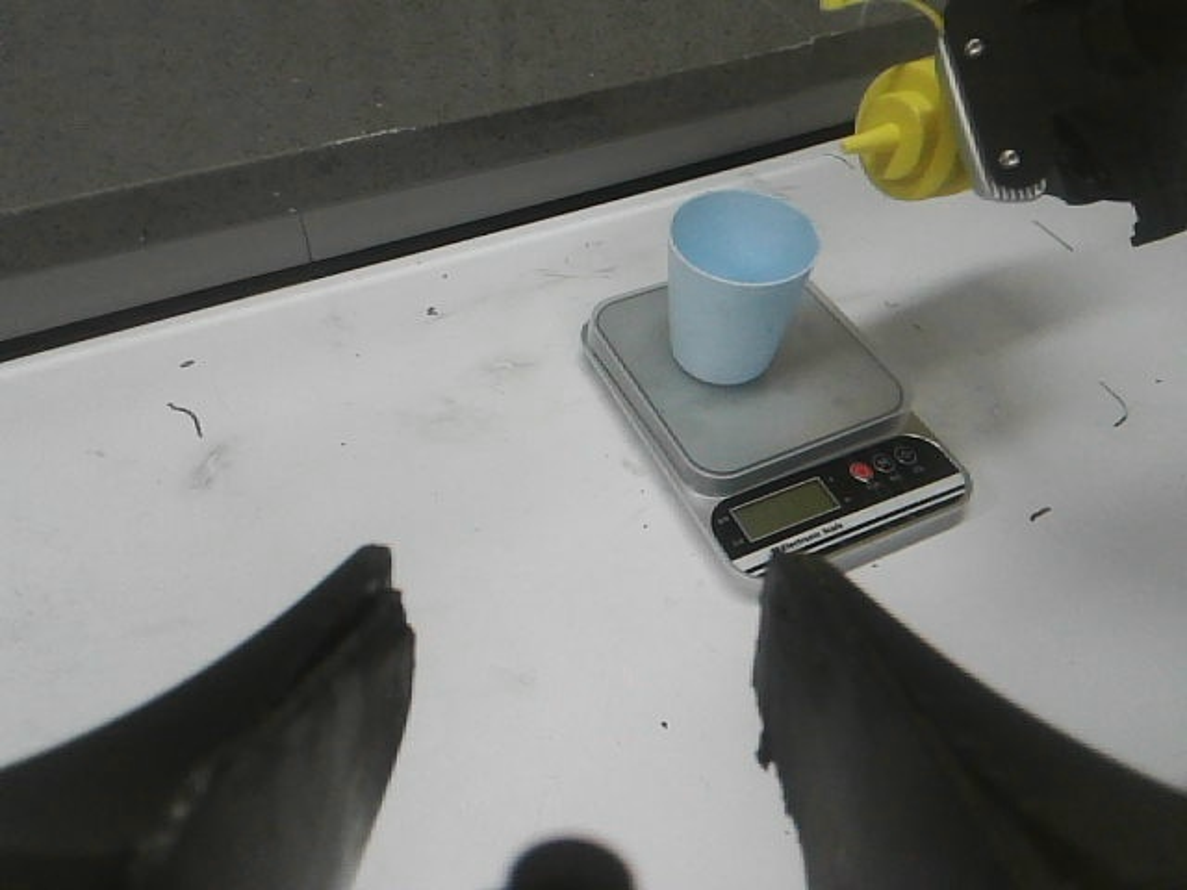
(1) How big is the cup along its longest side in millimetres?
Solution: Approximately 101 mm.
(2) Not the length, the width: how wide is the cup in millimetres?
Solution: The cup: about 66 mm.
(3) Quick one: the scale or the bottle, which is farther out from the camera?
Solution: Farther: the scale
(4) Estimate depth: the cup. [millimetres]
Solution: Looks like 426 mm.
